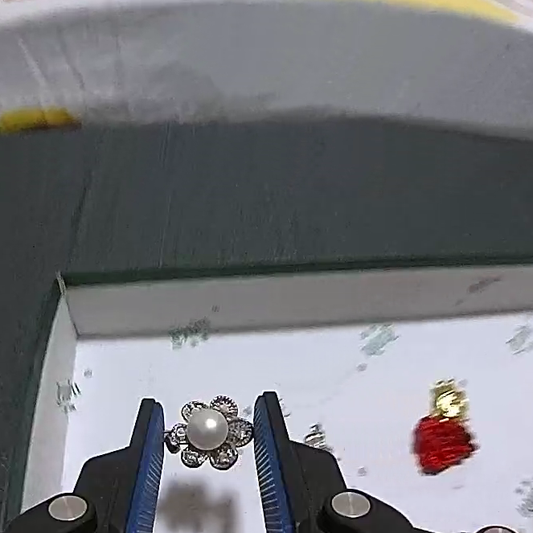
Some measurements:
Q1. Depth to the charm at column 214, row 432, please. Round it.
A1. 13 centimetres

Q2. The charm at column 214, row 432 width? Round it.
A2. 2 centimetres

